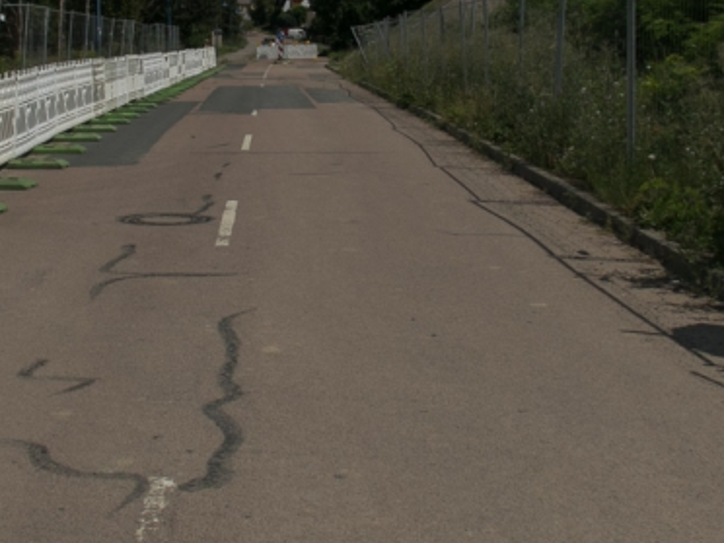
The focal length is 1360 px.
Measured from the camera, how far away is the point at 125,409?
21.2 ft

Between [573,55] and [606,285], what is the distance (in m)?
8.46

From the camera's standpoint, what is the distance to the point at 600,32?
682 inches

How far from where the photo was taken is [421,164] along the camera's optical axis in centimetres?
1864

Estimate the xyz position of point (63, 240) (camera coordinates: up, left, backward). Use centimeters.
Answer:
(27, 257, -1162)

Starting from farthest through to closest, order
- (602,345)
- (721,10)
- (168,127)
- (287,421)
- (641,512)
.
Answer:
(168,127) → (721,10) → (602,345) → (287,421) → (641,512)

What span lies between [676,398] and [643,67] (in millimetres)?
8762

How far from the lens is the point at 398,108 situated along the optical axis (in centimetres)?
3364

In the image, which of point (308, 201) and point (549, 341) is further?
point (308, 201)

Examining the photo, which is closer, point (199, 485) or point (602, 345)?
point (199, 485)

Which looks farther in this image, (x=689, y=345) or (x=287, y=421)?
(x=689, y=345)

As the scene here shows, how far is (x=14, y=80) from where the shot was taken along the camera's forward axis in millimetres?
18806

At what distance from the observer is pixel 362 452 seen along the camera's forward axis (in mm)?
5952

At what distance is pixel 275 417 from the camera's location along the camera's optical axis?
6.42 meters

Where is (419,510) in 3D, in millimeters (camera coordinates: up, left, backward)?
(-886, -207, -5256)

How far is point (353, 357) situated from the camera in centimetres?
765

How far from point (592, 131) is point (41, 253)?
7.13m

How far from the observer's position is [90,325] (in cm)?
827

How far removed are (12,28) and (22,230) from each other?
18.4 meters

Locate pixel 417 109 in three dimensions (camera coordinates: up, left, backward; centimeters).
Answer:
(370, -126, -3112)

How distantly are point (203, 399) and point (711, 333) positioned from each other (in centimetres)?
352

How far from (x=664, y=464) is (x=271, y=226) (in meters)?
7.01

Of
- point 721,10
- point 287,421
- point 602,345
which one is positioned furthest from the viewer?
point 721,10
